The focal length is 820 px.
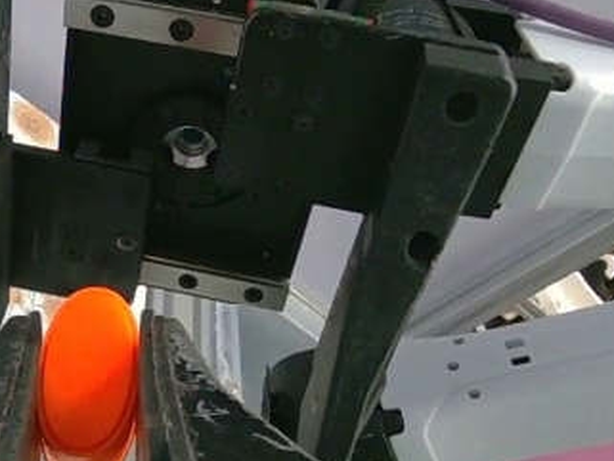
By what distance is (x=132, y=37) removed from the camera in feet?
0.67

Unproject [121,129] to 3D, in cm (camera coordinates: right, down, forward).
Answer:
(-5.1, -2.8, 22.2)

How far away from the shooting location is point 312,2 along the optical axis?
214mm

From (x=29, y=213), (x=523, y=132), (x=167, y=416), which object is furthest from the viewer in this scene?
(x=523, y=132)

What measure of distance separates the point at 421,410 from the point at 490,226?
1.332 feet

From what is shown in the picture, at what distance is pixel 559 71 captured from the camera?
0.992 ft

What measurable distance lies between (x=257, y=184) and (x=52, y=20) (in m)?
0.45

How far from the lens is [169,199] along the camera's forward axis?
236 mm

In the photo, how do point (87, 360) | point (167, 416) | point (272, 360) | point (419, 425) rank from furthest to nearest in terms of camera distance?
1. point (272, 360)
2. point (419, 425)
3. point (87, 360)
4. point (167, 416)

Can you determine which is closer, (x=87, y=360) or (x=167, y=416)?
(x=167, y=416)

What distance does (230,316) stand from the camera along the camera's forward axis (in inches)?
26.12

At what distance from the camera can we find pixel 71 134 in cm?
22.1

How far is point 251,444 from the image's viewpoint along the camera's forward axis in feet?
0.28

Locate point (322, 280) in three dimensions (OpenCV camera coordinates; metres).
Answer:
(0.010, 0.047, 0.798)

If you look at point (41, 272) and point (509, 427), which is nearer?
point (41, 272)

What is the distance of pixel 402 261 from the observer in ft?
0.65

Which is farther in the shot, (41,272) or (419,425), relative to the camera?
(419,425)

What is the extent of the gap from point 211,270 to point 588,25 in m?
0.18

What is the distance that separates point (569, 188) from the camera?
32.5cm

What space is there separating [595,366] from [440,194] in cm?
23.7

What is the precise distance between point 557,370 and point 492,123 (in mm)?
240

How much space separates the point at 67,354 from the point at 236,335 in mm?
537

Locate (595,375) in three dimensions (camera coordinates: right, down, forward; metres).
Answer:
(0.123, 0.064, 0.401)
